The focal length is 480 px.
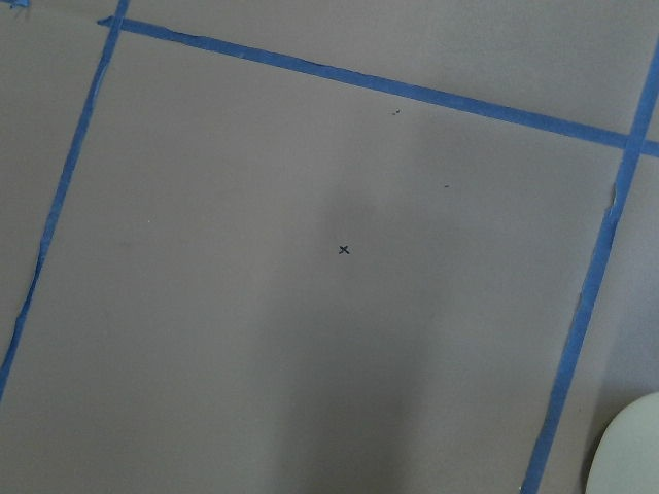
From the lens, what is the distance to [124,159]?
0.379 metres

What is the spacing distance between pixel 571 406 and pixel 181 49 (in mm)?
387

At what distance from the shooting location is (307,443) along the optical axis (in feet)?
1.123

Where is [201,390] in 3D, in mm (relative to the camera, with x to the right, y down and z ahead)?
(-97, 109, 358)

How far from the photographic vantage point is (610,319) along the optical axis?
1.031 ft

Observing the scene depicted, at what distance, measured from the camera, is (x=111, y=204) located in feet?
1.242

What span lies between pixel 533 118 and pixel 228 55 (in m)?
0.232

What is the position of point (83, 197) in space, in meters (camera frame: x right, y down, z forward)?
(-0.199, -0.039, 0.383)

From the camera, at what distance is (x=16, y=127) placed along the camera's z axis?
397mm

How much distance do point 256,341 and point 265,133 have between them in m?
0.157

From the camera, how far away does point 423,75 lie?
344 millimetres

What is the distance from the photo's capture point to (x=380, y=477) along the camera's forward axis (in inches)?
13.09

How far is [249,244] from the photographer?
14.11 inches

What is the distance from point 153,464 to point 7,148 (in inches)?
11.23

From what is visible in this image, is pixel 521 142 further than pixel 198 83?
No

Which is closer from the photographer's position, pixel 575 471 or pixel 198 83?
pixel 575 471

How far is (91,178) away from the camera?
1.256 ft

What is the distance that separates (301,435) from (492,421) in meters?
0.134

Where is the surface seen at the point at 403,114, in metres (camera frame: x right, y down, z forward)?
(0.052, -0.095, 0.345)

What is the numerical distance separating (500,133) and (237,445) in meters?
0.294

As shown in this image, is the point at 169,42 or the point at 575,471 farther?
the point at 169,42
